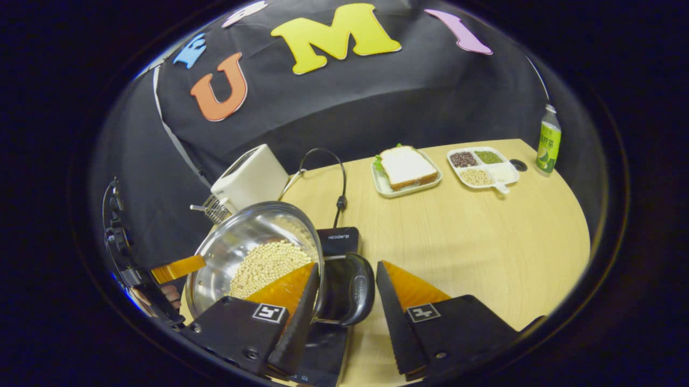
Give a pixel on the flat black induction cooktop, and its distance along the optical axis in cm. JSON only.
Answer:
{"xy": [338, 240], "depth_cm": 25.3}

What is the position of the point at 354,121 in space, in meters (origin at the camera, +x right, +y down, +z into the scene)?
(0.030, -0.282, 0.518)

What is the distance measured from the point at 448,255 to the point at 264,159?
1.667 feet

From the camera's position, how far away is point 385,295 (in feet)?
0.349

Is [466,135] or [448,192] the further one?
[466,135]

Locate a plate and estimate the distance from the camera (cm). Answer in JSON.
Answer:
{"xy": [387, 188], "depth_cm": 37.3}

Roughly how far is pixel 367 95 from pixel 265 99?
0.345 metres

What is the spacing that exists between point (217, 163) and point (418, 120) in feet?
2.833

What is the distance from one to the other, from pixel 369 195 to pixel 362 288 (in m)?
0.290

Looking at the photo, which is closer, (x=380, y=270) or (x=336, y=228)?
(x=380, y=270)

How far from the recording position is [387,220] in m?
0.315

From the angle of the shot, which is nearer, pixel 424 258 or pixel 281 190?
pixel 424 258

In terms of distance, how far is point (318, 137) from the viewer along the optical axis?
56.6 centimetres

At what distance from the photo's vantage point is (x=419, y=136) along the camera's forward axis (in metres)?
0.531

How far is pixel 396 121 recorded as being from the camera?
502 mm

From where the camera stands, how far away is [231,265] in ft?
0.736

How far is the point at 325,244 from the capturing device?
25.5 centimetres

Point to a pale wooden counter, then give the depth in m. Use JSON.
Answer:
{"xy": [484, 236], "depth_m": 0.210}

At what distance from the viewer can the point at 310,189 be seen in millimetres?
481

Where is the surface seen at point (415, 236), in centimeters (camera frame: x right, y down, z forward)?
(11.6, 7.4, 26.8)

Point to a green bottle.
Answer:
(548,141)
